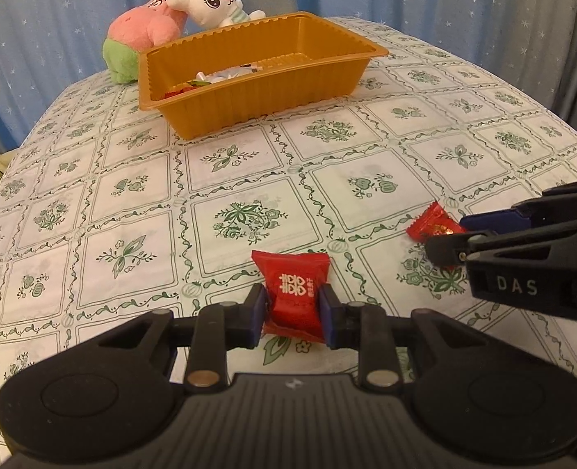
<question>Which of these two is further from the camera: pixel (402,275), pixel (100,133)?</question>
<answer>Pixel (100,133).</answer>
<question>Give an estimate of the distance between pixel (500,170) and pixel (100,133). Answer in millimeters.</question>
<answer>466 mm.</answer>
<question>Based on this photo, what's the distance between pixel (402,275) and pixel (235,191)? Answer in millimeters.</question>
<answer>142 mm.</answer>
<question>In three-dimensional space, how far apart are pixel (340,315) and pixel (303,10)? Answer in millimeters.</question>
<answer>880 mm.</answer>
<question>What distance is pixel (500,170) from the camera at? Answer in millimeters.</question>
<answer>234 mm.</answer>
<question>Which is more close to camera, pixel (341,41) or pixel (340,315)?</question>
<answer>Pixel (340,315).</answer>
<question>I want to know how far pixel (235,191) is from the camera. Answer in millimeters.</question>
<answer>242 mm.</answer>
